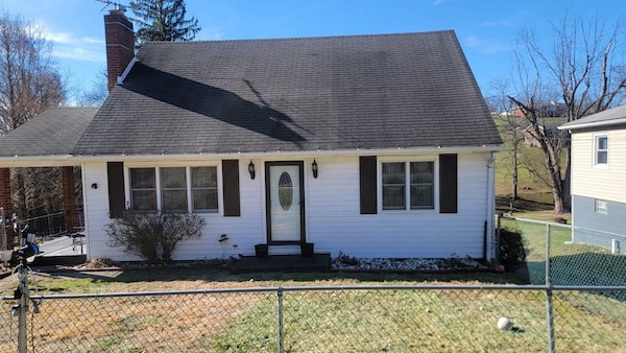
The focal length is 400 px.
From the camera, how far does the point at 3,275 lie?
8980mm

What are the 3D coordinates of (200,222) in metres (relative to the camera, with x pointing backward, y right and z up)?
(-9.51, -2.68, -1.11)

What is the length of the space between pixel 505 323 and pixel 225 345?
3517 millimetres

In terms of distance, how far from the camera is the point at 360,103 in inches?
424

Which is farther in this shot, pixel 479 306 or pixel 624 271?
pixel 624 271

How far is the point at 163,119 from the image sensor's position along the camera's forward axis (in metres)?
10.6

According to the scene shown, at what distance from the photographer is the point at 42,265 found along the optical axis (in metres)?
9.71

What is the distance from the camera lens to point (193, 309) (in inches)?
239

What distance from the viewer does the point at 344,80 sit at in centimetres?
1171

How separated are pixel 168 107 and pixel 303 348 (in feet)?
27.8

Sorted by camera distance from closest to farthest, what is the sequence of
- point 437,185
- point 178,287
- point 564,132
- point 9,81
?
point 178,287
point 437,185
point 9,81
point 564,132

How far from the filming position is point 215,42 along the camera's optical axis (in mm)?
13981

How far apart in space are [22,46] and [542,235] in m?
27.7

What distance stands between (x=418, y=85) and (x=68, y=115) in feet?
36.9

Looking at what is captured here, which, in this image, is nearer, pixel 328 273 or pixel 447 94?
pixel 328 273

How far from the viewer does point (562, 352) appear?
4.53 meters

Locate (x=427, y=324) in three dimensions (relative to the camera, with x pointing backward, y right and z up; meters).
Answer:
(-5.31, 1.51, -1.95)

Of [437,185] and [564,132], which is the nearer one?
[437,185]

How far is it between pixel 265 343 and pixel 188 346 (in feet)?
3.00

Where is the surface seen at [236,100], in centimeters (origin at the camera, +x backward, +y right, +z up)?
(-1117, -215, 212)

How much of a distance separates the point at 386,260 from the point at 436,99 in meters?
4.46

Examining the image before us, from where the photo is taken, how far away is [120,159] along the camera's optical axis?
9.49 m

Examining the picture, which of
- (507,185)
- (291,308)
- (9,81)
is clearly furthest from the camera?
(507,185)
